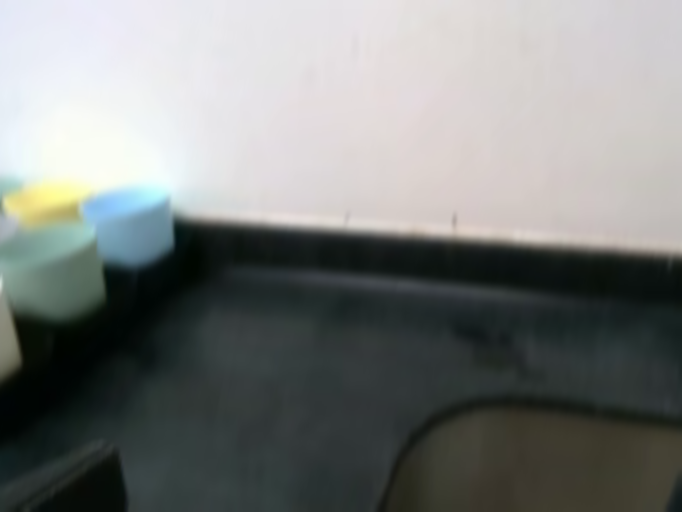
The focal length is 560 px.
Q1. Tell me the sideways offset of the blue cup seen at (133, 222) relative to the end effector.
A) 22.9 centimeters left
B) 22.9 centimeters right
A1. A)

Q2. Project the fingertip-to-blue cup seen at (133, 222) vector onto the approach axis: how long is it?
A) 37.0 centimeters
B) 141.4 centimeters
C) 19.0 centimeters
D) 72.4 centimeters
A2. A)

